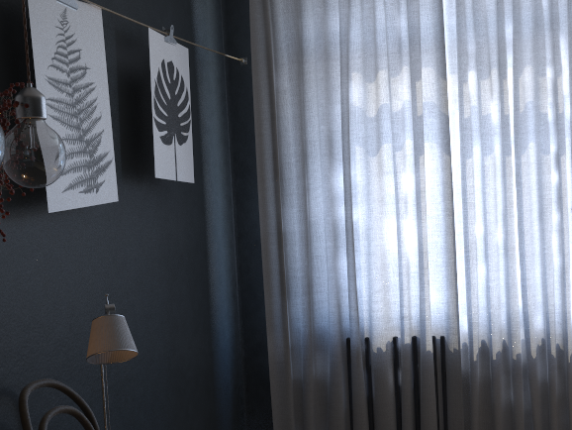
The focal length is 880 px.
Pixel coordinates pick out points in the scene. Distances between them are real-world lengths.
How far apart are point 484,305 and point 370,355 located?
1.99 ft

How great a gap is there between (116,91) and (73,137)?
0.57 m

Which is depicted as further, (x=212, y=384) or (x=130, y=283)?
(x=212, y=384)

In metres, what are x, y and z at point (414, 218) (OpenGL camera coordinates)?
(0.62, -0.02, -4.20)

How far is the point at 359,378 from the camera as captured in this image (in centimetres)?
422

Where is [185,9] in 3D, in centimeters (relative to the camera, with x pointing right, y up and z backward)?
(-45, 93, -410)

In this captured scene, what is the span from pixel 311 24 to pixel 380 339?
156cm

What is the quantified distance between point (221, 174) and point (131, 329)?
4.20 feet

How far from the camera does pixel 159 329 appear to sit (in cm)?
361

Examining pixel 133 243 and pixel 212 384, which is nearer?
pixel 133 243

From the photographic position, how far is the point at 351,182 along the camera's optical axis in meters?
4.27

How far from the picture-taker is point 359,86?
4250 millimetres

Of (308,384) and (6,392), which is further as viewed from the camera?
(308,384)

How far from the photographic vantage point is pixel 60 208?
8.96ft

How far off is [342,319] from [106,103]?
5.74 ft

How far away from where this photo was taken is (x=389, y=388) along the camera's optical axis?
419 centimetres

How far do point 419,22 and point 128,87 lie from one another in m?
1.45

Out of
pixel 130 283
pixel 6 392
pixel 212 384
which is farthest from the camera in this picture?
pixel 212 384

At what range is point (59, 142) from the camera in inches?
62.5

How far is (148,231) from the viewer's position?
11.7ft

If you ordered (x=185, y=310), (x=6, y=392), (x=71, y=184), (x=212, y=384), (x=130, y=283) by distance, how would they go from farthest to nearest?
(x=212, y=384) > (x=185, y=310) > (x=130, y=283) > (x=71, y=184) > (x=6, y=392)

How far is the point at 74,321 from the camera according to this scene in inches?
116

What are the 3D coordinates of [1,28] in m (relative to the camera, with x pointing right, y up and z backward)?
(-0.83, 0.54, -2.66)
